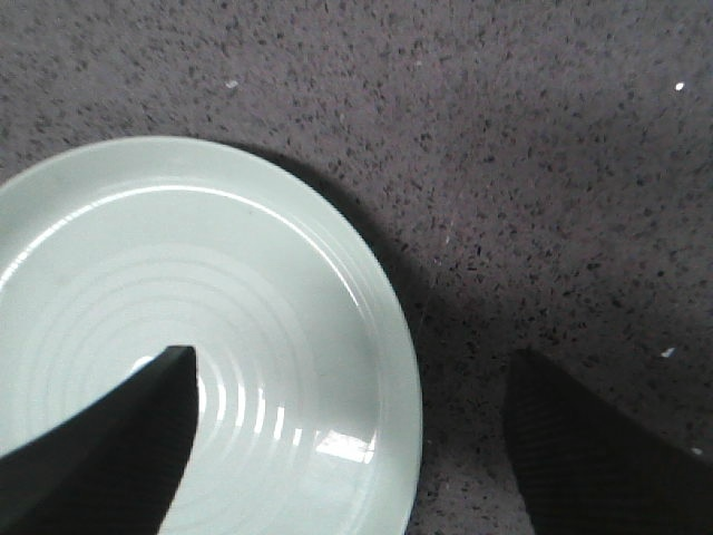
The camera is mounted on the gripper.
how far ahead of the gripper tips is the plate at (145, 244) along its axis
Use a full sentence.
Ignoring sideways offset, the plate at (145, 244) is ahead of the fingertips along the gripper's axis by 3.8 inches.
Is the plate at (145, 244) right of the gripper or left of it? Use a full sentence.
To bring the tool in line with the plate at (145, 244), nudge it left.
